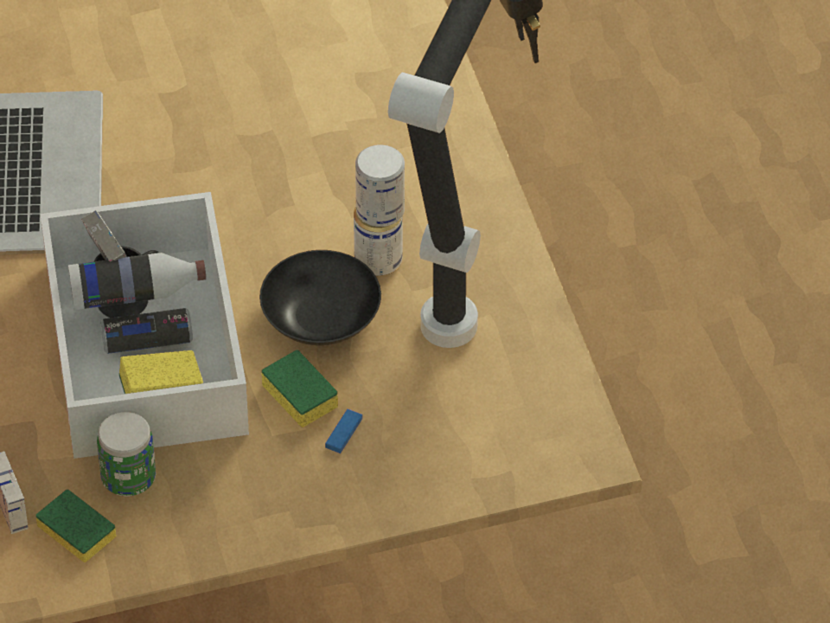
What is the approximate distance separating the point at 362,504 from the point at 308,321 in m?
0.35

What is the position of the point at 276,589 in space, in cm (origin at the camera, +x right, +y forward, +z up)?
(-23.4, 587.8, -46.9)

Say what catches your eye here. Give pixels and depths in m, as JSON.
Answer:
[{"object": "can", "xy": [379, 185], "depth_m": 5.199}]

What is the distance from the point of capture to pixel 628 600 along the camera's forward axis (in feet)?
19.24

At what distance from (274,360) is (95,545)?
437 millimetres

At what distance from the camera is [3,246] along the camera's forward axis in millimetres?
5380

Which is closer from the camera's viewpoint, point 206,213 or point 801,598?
point 206,213

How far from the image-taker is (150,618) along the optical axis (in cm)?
584.0

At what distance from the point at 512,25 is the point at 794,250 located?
76.7 cm

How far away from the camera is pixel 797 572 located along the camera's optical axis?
232.37 inches

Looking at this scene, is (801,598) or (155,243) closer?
(155,243)

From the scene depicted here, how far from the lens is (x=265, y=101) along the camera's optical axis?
5595 millimetres

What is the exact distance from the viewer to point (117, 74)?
18.480 ft

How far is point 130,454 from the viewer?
5.01 metres

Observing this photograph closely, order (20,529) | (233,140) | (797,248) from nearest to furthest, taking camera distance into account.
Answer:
(20,529), (233,140), (797,248)

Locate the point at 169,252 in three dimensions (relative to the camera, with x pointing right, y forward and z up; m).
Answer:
(-0.378, 5.380, 0.091)

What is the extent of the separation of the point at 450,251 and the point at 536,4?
0.39m

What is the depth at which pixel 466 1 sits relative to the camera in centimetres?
487.0
